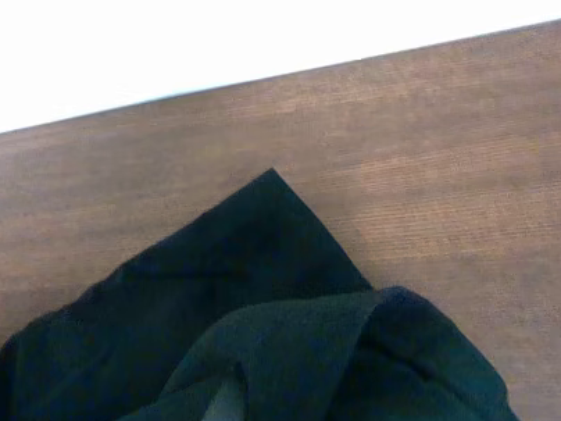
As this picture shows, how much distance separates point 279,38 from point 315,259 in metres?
0.15

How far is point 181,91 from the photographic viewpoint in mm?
347

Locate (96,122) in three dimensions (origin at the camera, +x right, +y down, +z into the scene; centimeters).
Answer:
(-15.0, -7.1, 36.2)

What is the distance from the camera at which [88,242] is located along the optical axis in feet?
1.03

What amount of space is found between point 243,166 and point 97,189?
0.12 meters

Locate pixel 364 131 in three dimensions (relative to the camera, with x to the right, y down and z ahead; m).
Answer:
(0.054, -0.051, 0.292)

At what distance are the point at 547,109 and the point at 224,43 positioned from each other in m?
0.20

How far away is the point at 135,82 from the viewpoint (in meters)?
0.34

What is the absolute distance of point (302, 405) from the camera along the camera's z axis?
7.2 centimetres

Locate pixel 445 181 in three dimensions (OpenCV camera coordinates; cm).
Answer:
(9.5, -1.7, 26.4)

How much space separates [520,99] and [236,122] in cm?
18.1

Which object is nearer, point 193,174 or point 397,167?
point 397,167

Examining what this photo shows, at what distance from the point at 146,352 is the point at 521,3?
0.31 meters

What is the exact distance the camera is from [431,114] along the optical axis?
284 millimetres

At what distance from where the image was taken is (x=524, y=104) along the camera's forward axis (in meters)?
0.27

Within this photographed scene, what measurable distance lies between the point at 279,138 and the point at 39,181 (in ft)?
0.65

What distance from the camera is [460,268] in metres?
0.24

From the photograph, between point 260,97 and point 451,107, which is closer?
point 451,107

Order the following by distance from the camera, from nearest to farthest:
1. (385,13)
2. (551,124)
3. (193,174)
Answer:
(551,124) → (385,13) → (193,174)

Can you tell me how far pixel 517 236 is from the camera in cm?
24.1

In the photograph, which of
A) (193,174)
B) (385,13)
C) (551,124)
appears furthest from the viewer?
(193,174)

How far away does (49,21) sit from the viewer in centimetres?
28.8

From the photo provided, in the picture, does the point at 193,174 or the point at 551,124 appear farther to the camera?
the point at 193,174
